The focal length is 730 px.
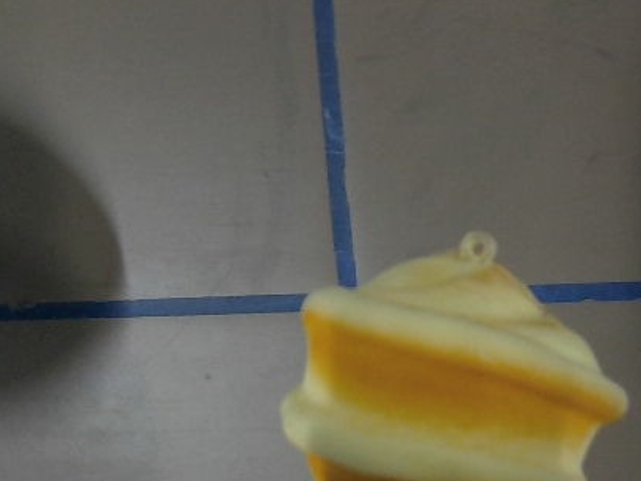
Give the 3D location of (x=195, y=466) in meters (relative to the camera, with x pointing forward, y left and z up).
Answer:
(0.416, 0.072, -0.129)

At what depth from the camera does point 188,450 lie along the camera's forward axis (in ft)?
1.36

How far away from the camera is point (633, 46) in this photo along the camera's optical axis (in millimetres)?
336

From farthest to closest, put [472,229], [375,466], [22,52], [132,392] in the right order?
1. [132,392]
2. [22,52]
3. [472,229]
4. [375,466]

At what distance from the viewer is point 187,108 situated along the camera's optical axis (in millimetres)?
379

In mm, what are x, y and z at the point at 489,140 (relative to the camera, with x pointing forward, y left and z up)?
(355, -83, 49)

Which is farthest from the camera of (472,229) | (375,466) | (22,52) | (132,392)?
(132,392)

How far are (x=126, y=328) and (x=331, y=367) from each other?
0.30 m

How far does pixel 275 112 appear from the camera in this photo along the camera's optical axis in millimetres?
372

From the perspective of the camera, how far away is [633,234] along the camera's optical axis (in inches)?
13.81

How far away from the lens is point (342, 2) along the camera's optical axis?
0.36 meters

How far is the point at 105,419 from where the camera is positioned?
420 millimetres

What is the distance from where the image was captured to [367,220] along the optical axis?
14.69 inches

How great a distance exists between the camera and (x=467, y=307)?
134 millimetres

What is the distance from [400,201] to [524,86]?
81 millimetres

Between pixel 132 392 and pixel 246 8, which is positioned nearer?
pixel 246 8

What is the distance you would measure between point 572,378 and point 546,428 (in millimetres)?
10

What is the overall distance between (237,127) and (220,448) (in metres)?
0.18

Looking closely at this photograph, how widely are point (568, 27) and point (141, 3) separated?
0.21 meters

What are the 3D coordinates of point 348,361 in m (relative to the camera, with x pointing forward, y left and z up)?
(0.126, -0.005, -0.021)

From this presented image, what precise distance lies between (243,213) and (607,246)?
0.18 meters

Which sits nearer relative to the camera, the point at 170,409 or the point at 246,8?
the point at 246,8

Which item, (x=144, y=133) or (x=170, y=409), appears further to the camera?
(x=170, y=409)
